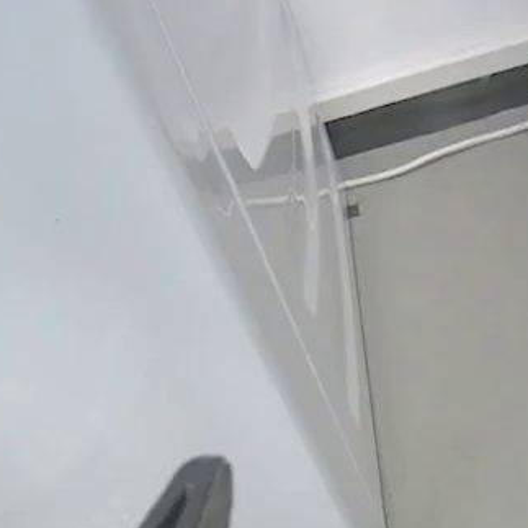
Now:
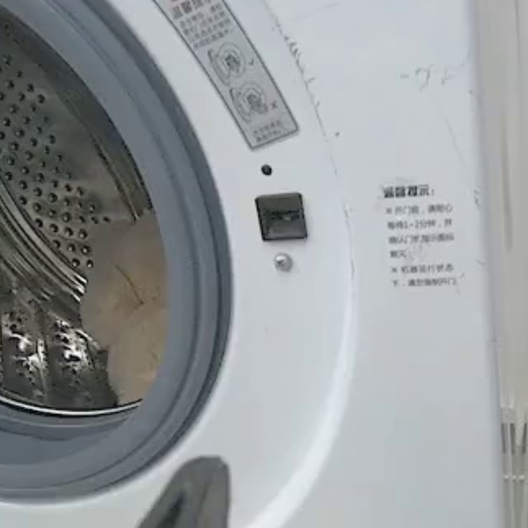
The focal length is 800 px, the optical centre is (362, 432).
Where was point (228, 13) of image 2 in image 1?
out of view
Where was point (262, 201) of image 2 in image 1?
out of view
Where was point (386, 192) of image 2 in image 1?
out of view
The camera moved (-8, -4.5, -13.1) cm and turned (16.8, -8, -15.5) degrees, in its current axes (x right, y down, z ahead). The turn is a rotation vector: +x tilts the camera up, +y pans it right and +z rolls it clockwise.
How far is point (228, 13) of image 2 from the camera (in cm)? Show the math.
In image 1: out of view, so can't triangulate
Depth ≈ 33.5 cm
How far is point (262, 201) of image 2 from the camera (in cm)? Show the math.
In image 1: out of view, so can't triangulate
Depth ≈ 37.5 cm
